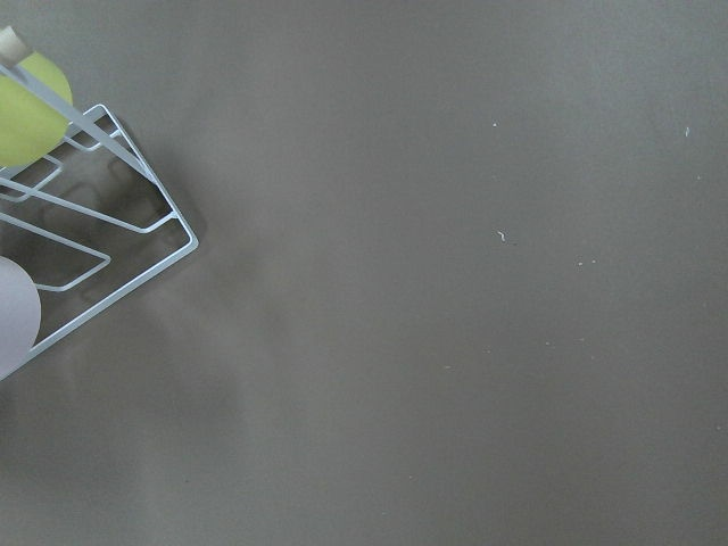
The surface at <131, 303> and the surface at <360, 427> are 19.0 cm apart.
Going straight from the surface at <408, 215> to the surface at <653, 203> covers 18.4 cm.
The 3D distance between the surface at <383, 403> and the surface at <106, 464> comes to 20.1 cm.
